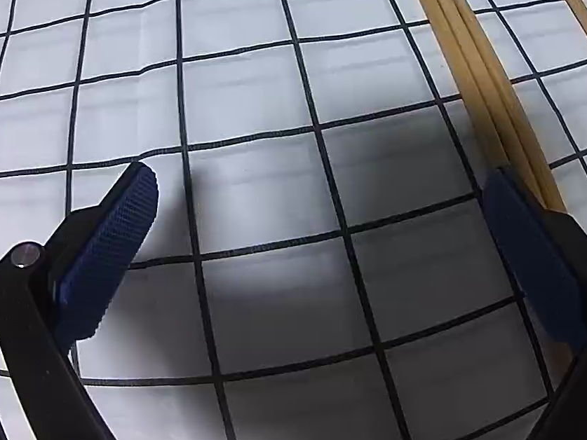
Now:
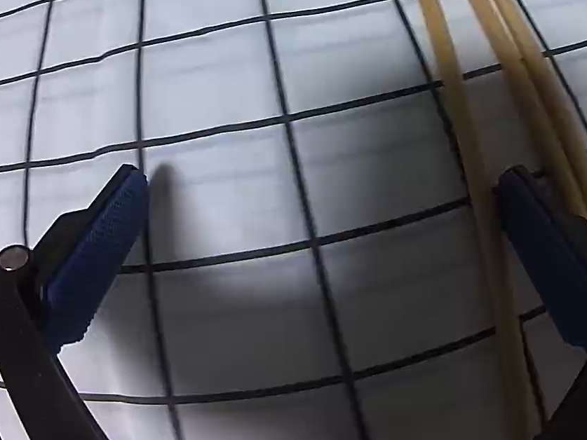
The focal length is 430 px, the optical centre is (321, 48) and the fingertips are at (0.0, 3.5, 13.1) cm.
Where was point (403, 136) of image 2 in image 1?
[416, 143]
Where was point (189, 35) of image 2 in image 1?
[226, 54]
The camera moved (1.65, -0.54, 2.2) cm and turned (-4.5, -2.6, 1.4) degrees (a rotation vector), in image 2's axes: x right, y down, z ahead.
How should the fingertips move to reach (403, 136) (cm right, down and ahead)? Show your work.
Same point in image 1: (416, 143)
Lens distortion: small
Without the rotation = (416, 143) rotated by (4.5, 2.6, -1.4) degrees = (437, 106)
Parallax in x = 437 - 403 = 34 px
Pixels from centre = 437 - 321 = 116 px
Depth = (focal length * move right - pixels from centre * move ahead) / parallax = (430 * 1.65 - 116 * 2.2) / 34 = (709.5 - 255.2) / 34 = 454.3 / 34 = 13.4 cm
Right of the camera = (x - centre x) * depth / focal length = (403 - 321) * 13.4 / 430 = 2.6 cm
Down from the camera = (y - centre y) * depth / focal length = (136 - 48) * 13.4 / 430 = 2.7 cm
Offset = (right, down, depth) - fingertips = (2.6, 2.7, 13.4) - (0.0, 3.5, 13.1) = (2.6, -0.8, 0.3) cm
Would closing now pinch that exact spot? maybe
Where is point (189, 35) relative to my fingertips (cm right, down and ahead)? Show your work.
Same point in image 1: (226, 54)
Lens distortion: small
Without the rotation = (226, 54) rotated by (4.5, 2.6, -1.4) degrees = (246, 22)
Parallax in x = 246 - 189 = 57 px
Pixels from centre = 246 - 321 = -75 px
Depth = (focal length * move right - pixels from centre * move ahead) / parallax = (430 * 1.65 - (-75) * 2.2) / 57 = (709.5 - (-165)) / 57 = 874.5 / 57 = 15.3 cm
Right of the camera ~ -4.9 cm
Down from the camera ~ -0.5 cm
Offset = (right, down, depth) - fingertips = (-4.9, -0.5, 15.3) - (0.0, 3.5, 13.1) = (-4.9, -4.0, 2.2) cm
Would closing now pinch that exact spot? no
